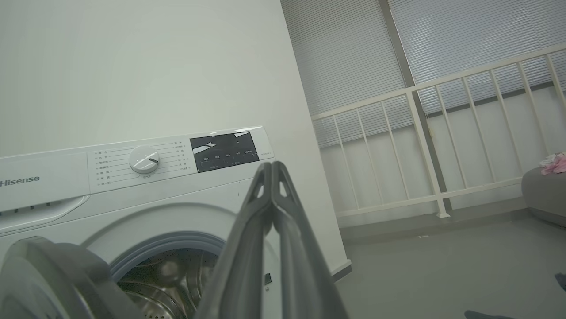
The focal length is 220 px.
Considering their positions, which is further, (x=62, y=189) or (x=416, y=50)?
(x=416, y=50)

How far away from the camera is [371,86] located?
5.993 feet

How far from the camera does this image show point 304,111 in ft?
4.55

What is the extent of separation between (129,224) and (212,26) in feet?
3.68

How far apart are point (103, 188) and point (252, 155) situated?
313mm

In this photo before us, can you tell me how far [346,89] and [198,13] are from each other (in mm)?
1275

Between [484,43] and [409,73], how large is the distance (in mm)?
531

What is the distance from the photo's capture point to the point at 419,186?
175.3cm

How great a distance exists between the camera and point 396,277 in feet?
3.81

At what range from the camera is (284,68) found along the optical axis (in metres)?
1.39

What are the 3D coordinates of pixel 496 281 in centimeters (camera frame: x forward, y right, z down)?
(90.2, 96.3, 57.8)

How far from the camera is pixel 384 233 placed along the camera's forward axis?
5.501ft

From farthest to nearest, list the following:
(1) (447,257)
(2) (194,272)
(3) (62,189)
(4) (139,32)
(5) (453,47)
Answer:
(5) (453,47)
(1) (447,257)
(4) (139,32)
(2) (194,272)
(3) (62,189)

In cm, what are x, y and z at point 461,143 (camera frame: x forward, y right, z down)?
(159.4, 136.0, -6.9)

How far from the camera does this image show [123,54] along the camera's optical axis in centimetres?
88.4

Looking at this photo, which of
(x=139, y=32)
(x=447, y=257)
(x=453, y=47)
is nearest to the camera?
(x=139, y=32)

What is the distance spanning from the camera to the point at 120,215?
0.40 metres

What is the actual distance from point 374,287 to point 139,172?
124.4 centimetres

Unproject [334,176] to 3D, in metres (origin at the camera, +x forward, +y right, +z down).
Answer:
(2.024, 0.494, 0.220)

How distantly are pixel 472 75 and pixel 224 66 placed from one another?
5.760 feet

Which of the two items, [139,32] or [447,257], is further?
[447,257]

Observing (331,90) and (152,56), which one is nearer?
(152,56)

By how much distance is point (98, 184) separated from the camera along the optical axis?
397mm
